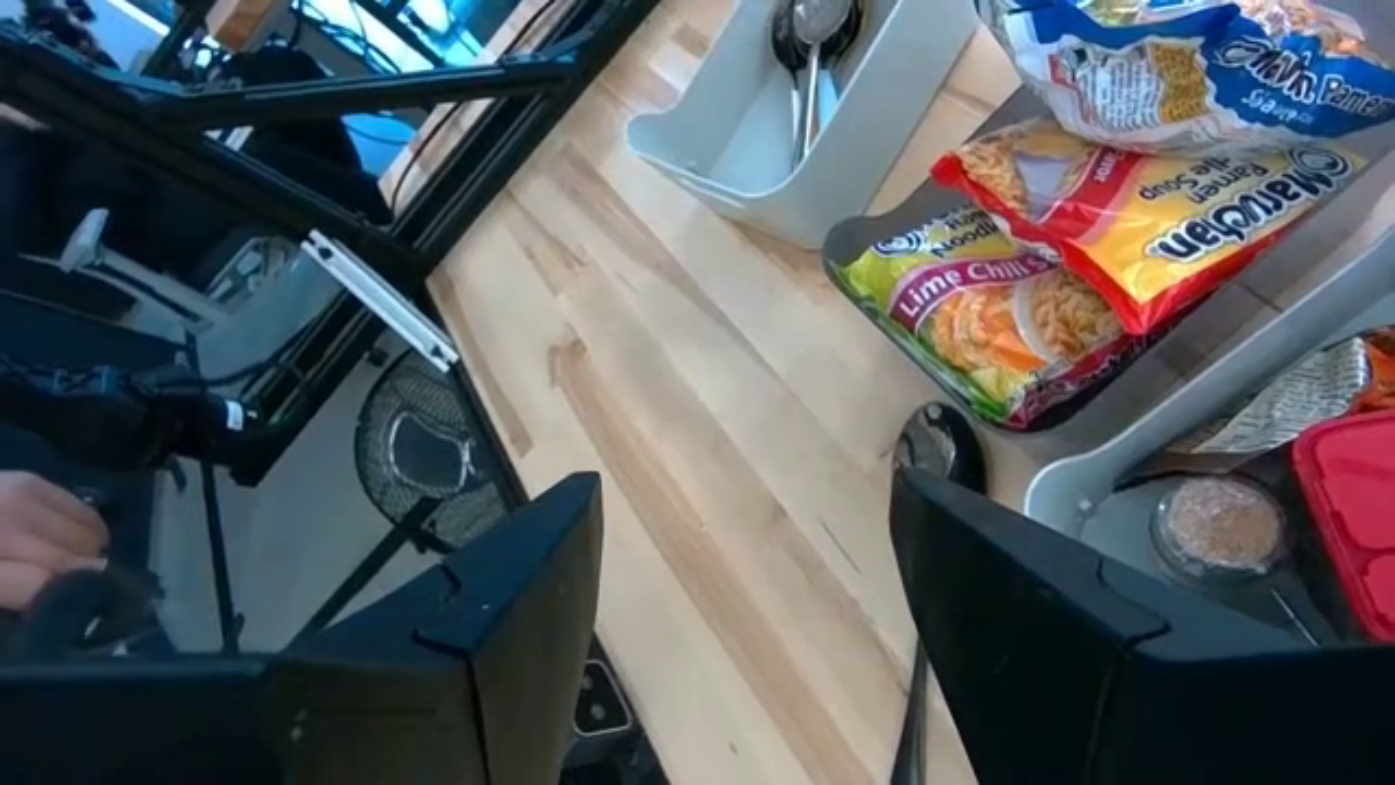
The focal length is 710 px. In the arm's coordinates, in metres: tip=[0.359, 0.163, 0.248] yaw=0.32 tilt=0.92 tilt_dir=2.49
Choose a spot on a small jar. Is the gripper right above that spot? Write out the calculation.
Small jar: at (1217, 520)
Going straight down, the gripper lands at: (1069, 599)
Offset right in the picture ≈ 0.058 m
Offset up in the picture ≈ 0.020 m
Picture right, in the arm's axes = (cos(yaw), sin(yaw)) = (cos(0.32), sin(0.32)) = (0.949, 0.315)
Picture up, in the arm's axes = (-sin(yaw), cos(yaw)) = (-0.315, 0.949)
Move = offset right · picture right + offset up · picture up = 0.058 · (0.949, 0.315) + 0.020 · (-0.315, 0.949) = (0.049, 0.037) m
New position = tip + move = (0.359, 0.163) + (0.049, 0.037) = (0.408, 0.200) m
Distance to move = √(0.049² + 0.037²) = 0.061 m
Lined up (within 0.02 m)? 0.061 ≥ 0.02, so no
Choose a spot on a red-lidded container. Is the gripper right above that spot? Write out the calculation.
Red-lidded container: at (1343, 448)
Going straight down, the gripper lands at: (1069, 599)
Offset right in the picture ≈ 0.093 m
Offset up in the picture ≈ 0.035 m
Picture right, in the arm's axes = (cos(yaw), sin(yaw)) = (cos(0.32), sin(0.32)) = (0.949, 0.315)
Picture up, in the arm's axes = (-sin(yaw), cos(yaw)) = (-0.315, 0.949)
Move = offset right · picture right + offset up · picture up = 0.093 · (0.949, 0.315) + 0.035 · (-0.315, 0.949) = (0.077, 0.063) m
New position = tip + move = (0.359, 0.163) + (0.077, 0.063) = (0.436, 0.226) m
Distance to move = √(0.077² + 0.063²) = 0.099 m
Lined up (within 0.02 m)? 0.099 ≥ 0.02, so no
